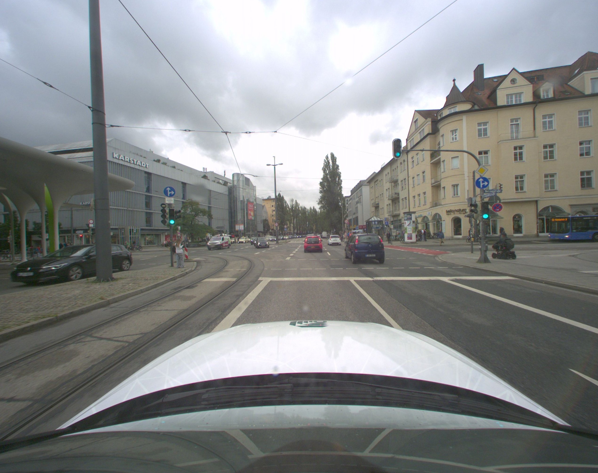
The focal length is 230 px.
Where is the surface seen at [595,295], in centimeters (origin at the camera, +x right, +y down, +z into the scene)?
(723, 141, 537)

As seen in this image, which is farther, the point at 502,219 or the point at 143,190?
the point at 143,190

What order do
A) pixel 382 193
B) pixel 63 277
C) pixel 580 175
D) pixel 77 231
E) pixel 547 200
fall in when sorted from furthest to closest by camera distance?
pixel 382 193 > pixel 77 231 > pixel 580 175 > pixel 547 200 > pixel 63 277

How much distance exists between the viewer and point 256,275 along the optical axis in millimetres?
8724

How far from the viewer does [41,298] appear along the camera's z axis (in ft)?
19.2

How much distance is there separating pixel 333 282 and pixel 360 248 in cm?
459

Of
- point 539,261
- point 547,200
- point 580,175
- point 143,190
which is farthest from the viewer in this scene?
point 143,190

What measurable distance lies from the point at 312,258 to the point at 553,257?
12918mm

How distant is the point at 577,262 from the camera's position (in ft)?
31.4

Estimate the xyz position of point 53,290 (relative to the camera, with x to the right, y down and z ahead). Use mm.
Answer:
(-7002, 1519, 6720)

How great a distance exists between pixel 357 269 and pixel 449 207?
28.3 m

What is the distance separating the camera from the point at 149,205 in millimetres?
55752

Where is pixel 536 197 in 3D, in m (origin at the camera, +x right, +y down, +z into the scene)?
(30.12, -4.82, 28.01)

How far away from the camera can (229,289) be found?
22.1 feet

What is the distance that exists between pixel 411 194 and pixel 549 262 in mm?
37510

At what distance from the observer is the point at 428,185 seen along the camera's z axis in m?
38.0

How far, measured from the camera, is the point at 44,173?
51.6 feet

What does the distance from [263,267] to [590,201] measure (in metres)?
41.6

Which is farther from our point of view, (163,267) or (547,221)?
(547,221)

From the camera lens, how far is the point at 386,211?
59.5 m

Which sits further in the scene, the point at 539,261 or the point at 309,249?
the point at 309,249

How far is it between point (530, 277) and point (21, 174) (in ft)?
91.7

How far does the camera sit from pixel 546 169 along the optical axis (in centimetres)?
2818
